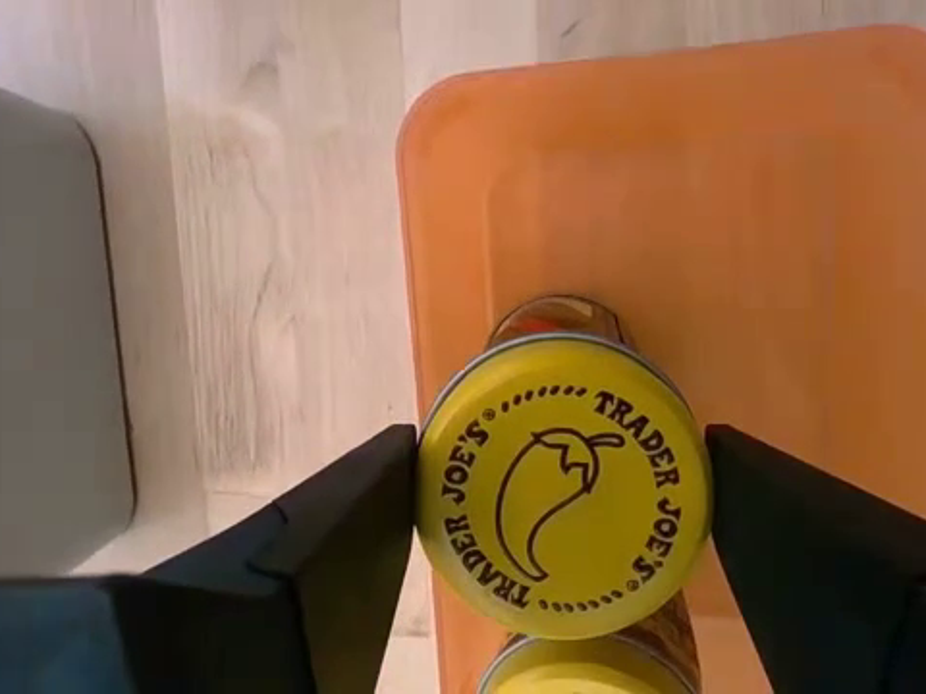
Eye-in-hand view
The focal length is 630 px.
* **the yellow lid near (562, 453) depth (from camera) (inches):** 3.8
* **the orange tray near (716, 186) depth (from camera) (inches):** 7.9
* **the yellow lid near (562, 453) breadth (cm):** 4.4
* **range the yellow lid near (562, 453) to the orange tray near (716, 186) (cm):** 14.0
